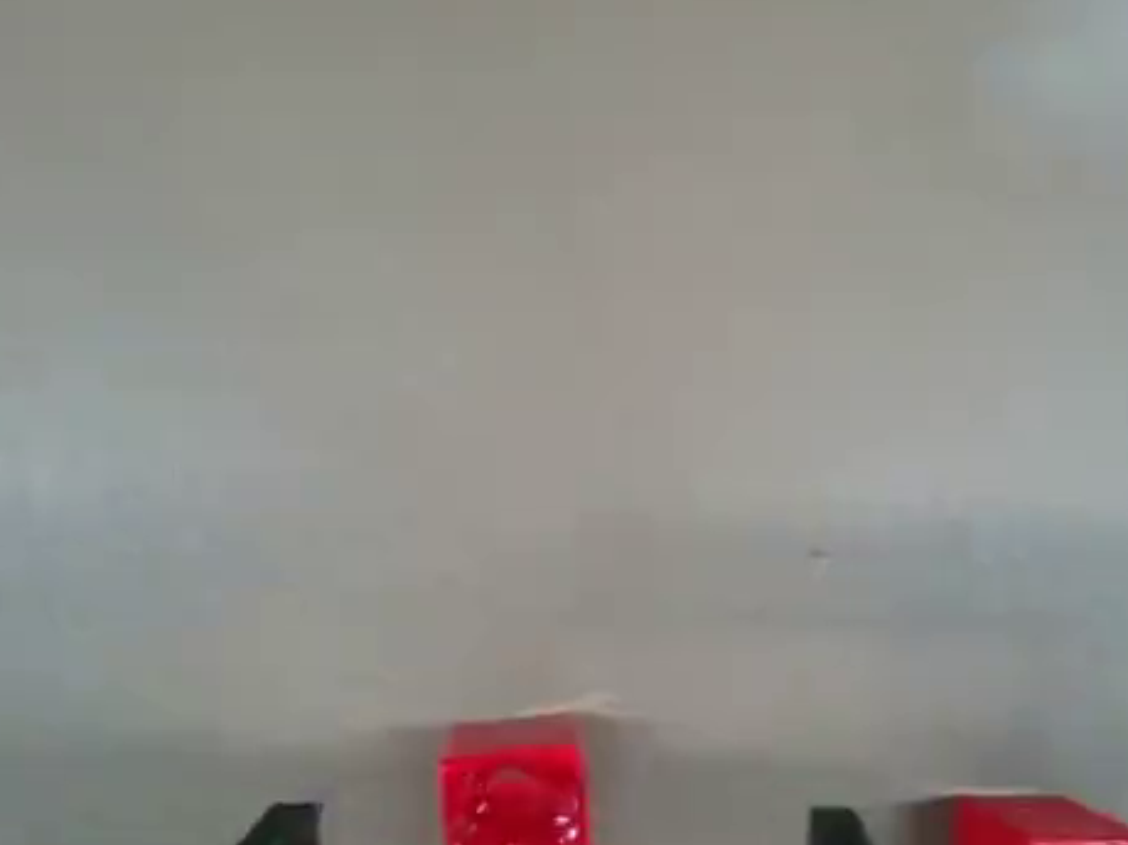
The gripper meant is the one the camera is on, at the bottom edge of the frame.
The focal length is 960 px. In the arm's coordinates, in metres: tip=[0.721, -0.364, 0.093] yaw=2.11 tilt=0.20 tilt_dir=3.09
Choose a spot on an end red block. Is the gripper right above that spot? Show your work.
End red block: pixel (519, 826)
Where the gripper would land: (558, 767)
Error right in the picture: about -0.008 m
Error up in the picture: about -0.010 m
Picture right, in the arm's axes = (cos(yaw), sin(yaw)) = (cos(2.11), sin(2.11)) = (-0.513, 0.858)
Picture up, in the arm's axes = (-sin(yaw), cos(yaw)) = (-0.858, -0.513)
Move = error right * picture right + error up * picture up = -0.008 * (-0.513, 0.858) + (-0.010) * (-0.858, -0.513) = (0.013, -0.002) m
Goal = tip + move = (0.721, -0.364) + (0.013, -0.002) = (0.734, -0.366) m
Distance to move = sqrt(0.013^2 + (-0.002)^2) = 0.013 m
Lined up (within 0.02 m)? 0.013 < 0.02, so yes
